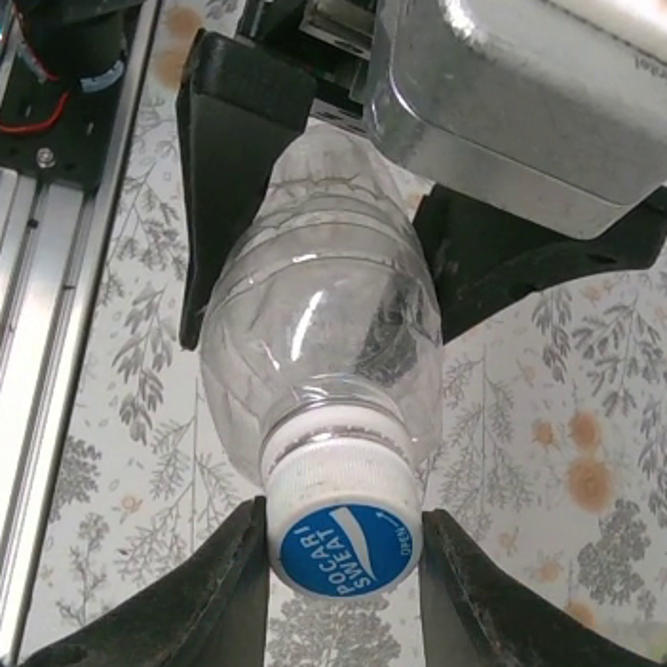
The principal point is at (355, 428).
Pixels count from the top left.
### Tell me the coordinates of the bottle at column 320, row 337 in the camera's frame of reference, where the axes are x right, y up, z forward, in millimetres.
-8, 21, 169

